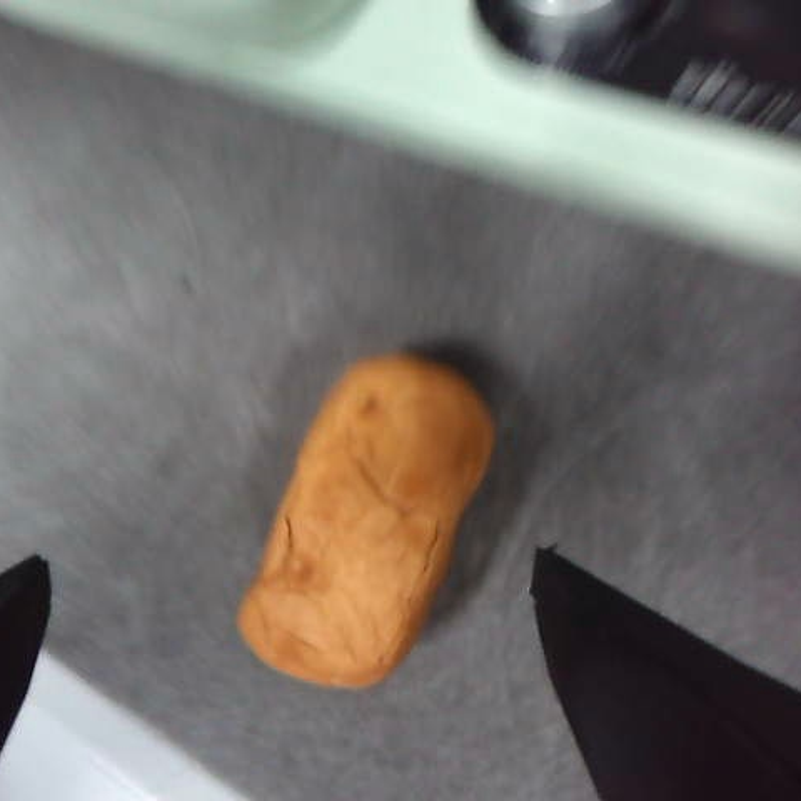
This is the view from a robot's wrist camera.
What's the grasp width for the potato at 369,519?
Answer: 1.7 inches
